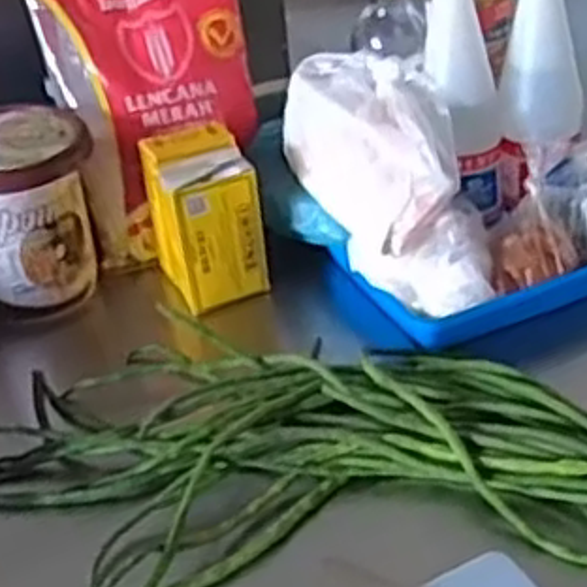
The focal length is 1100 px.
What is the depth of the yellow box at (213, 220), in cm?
89.4
